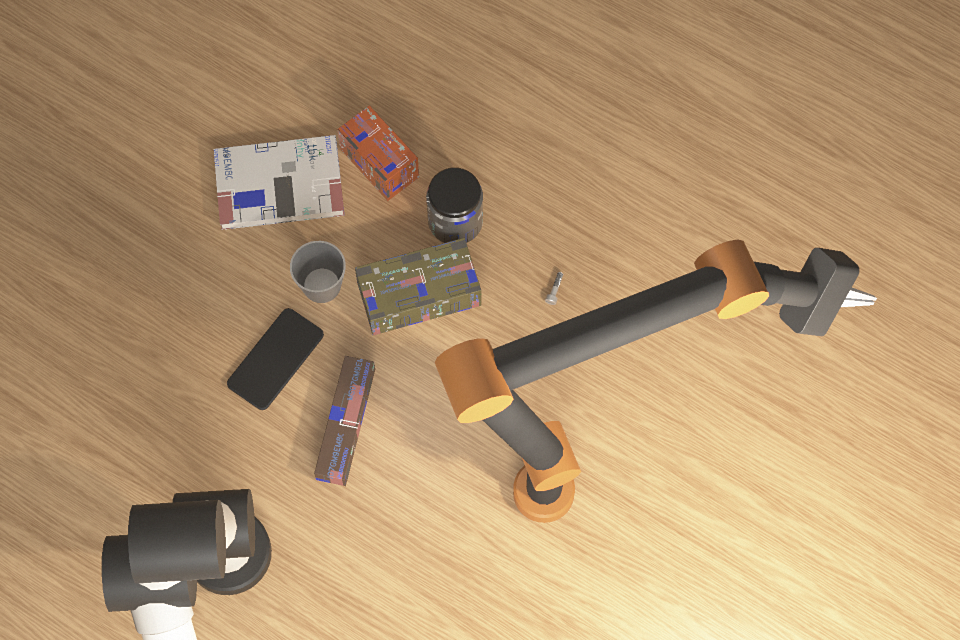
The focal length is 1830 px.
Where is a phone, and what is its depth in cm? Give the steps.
Location: (275, 359)
Opposite edges: (243, 398), (307, 319)
Apparent size = sqrt((307 - 243)^2 + (398 - 319)^2) = 102 px
Physical size: about 16.1 cm
Distance from the camera = focal length * physical size / apparent size = 1830 * 16.1 / 102 = 288.9 cm
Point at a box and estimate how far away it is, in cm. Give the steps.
Location: (345, 421)
Opposite edges: (329, 482), (360, 359)
Apparent size = sqrt((360 - 329)^2 + (482 - 359)^2) = 127 px
Physical size: about 19.9 cm
Distance from the camera = focal length * physical size / apparent size = 1830 * 19.9 / 127 = 286.7 cm
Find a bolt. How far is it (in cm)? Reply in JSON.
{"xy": [552, 295], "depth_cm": 288.2}
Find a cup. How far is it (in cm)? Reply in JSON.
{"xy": [318, 270], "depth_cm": 291.4}
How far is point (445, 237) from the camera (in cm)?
290.5
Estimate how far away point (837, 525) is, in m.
2.77
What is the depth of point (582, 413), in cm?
283.2
